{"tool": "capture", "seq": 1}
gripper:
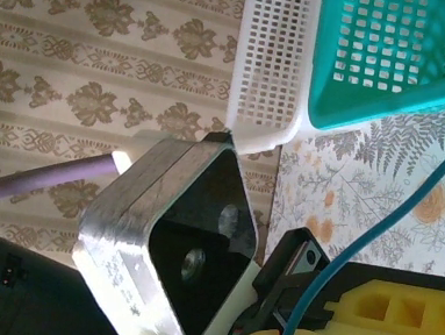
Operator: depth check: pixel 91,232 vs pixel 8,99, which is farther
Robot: pixel 8,99
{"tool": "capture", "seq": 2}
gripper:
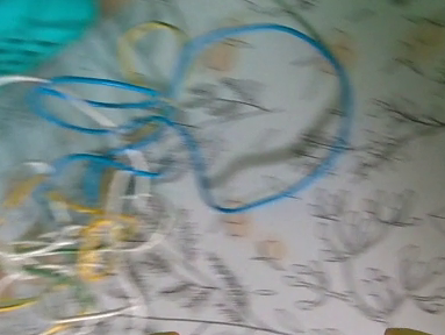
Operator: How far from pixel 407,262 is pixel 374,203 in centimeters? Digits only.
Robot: 2.1
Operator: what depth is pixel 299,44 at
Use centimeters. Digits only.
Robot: 15.8
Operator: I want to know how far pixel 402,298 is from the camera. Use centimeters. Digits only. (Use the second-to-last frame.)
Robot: 12.8
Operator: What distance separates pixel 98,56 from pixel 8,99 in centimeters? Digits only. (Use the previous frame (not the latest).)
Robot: 14.1
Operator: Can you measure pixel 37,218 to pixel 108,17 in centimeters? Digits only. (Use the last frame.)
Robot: 10.3
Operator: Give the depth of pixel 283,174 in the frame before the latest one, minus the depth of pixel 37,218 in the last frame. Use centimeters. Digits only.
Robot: 46.0
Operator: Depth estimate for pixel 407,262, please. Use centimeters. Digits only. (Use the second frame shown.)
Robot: 13.6
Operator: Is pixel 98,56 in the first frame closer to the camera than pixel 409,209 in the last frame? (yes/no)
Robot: No.
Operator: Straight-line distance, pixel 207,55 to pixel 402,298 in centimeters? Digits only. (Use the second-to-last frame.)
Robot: 68.3
